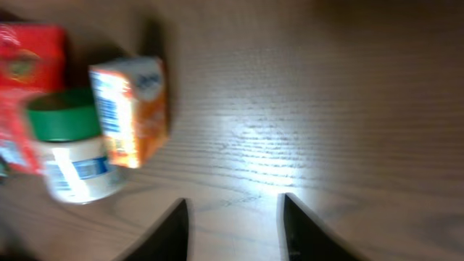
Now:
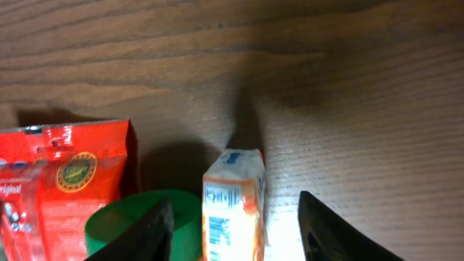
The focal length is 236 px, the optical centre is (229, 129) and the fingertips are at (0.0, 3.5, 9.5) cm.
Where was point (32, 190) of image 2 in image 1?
out of view
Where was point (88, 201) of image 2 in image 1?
[33, 89]
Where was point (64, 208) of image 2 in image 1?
[15, 93]
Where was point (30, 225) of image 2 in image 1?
out of view
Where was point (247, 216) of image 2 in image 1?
[125, 99]
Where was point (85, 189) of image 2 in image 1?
[31, 80]
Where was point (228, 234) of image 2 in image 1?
[114, 111]
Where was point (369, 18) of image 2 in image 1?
out of view
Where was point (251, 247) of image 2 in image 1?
[129, 121]
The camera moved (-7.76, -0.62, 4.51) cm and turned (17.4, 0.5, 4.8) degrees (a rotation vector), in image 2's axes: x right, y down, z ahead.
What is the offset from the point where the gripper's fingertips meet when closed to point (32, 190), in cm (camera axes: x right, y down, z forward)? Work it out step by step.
Match in image 1: out of view, so can't triangulate
Estimated depth: about 16.3 cm
Right of the camera: about -13.8 cm
Down from the camera: about 4.3 cm
Offset = (right, down, depth) - fingertips = (-13.8, 4.3, 16.3) - (0.0, 3.5, 9.5) = (-13.8, 0.8, 6.8) cm
Between the fingers? no
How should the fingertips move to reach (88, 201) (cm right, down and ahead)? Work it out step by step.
Match in image 1: (33, 89)
Lens distortion: small
Corrected for the turn = (33, 89) rotated by (-17.4, -0.5, -4.8) degrees = (29, 178)
Disparity in x = 29 - 88 = -59 px
Pixels from centre = 29 - 229 = -200 px
Depth = (focal length * move right - pixels from centre * move ahead) / disparity = (236 * (-7.76) - (-200) * 4.51) / (-59) = (-1831.36 - (-902)) / (-59) = -929.36 / (-59) = 15.8 cm
Right of the camera: about -9.6 cm
Down from the camera: about 4.9 cm
Offset = (right, down, depth) - fingertips = (-9.6, 4.9, 15.8) - (0.0, 3.5, 9.5) = (-9.6, 1.4, 6.3) cm
Between the fingers? no
